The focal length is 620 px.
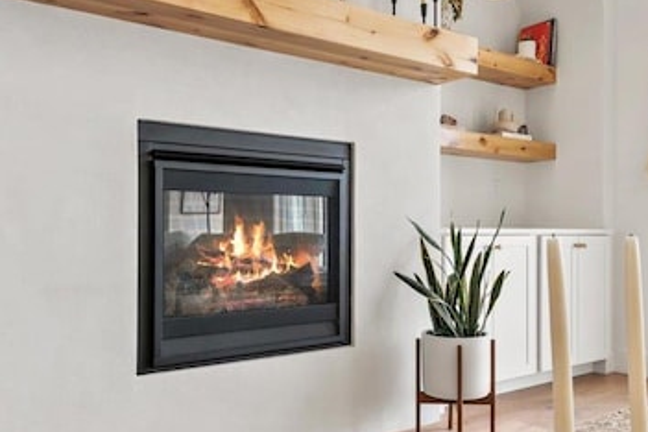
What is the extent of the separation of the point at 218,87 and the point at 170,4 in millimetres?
371

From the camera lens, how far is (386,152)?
102 inches

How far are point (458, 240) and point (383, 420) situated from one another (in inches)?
31.7

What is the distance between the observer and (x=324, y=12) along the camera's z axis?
7.01 feet

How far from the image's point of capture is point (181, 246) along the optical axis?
2.13 m

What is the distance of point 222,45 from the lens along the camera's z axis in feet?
7.15

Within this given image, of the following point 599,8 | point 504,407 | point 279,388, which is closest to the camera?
point 279,388

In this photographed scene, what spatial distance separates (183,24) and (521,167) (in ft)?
8.95

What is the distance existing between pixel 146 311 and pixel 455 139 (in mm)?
1939

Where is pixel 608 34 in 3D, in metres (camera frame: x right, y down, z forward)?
(1.73, -1.10, 3.69)

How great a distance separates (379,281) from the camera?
254 centimetres

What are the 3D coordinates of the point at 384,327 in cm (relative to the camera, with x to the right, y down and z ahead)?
(26, 47, 254)

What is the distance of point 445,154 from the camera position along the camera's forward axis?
3.62 meters

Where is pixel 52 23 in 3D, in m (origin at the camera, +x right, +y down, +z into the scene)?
(-0.79, -0.56, 1.87)

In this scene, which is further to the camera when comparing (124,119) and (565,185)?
(565,185)

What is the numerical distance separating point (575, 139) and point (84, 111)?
9.79ft

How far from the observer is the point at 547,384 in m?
3.33

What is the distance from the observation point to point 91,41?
6.35ft

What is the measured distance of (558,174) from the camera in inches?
154

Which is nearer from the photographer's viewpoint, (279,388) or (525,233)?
(279,388)

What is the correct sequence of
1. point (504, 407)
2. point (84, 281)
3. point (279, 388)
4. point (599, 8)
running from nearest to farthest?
point (84, 281) → point (279, 388) → point (504, 407) → point (599, 8)

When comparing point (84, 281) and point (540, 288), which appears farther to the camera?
point (540, 288)

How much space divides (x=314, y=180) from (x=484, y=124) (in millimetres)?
1878
